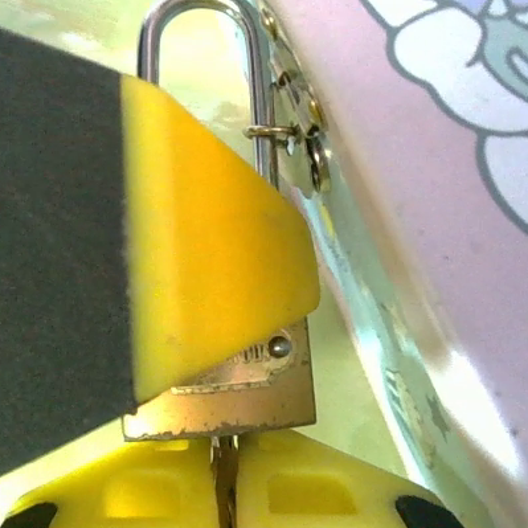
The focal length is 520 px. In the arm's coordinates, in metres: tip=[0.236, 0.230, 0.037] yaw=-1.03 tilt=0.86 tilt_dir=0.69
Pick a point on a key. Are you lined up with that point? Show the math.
Key: pixel (222, 463)
Where the gripper would land if lowered straight down: (226, 443)
Gap right in the image ≈ 0.002 m
Gap up in the image ≈ -0.004 m
Image right, in the arm's axes = (cos(yaw), sin(yaw)) = (cos(-1.03), sin(-1.03)) = (0.515, -0.857)
Image up, in the arm's axes = (-sin(yaw), cos(yaw)) = (0.857, 0.515)
Move = gap right × image right + gap up × image up = 0.002 × (0.515, -0.857) + (-0.004) × (0.857, 0.515) = (-0.002, -0.004) m
New position = tip + move = (0.236, 0.230) + (-0.002, -0.004) = (0.234, 0.226) m
Length of the move = √((-0.002)² + (-0.004)²) = 0.004 m
Lined up (within 0.02 m)? 0.004 < 0.02, so yes
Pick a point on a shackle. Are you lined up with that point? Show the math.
Shackle: pixel (200, 5)
Where the gripper would land if lowered straight down: (226, 443)
Gap right in the image ≈ 0.003 m
Gap up in the image ≈ 0.074 m
Image right, in the arm's axes = (cos(yaw), sin(yaw)) = (cos(-1.03), sin(-1.03)) = (0.515, -0.857)
Image up, in the arm's axes = (-sin(yaw), cos(yaw)) = (0.857, 0.515)
Move = gap right × image right + gap up × image up = 0.003 × (0.515, -0.857) + 0.074 × (0.857, 0.515) = (0.065, 0.036) m
New position = tip + move = (0.236, 0.230) + (0.065, 0.036) = (0.301, 0.266) m
Length of the move = √(0.065² + 0.036²) = 0.074 m
Lined up (within 0.02 m)? 0.074 ≥ 0.02, so no
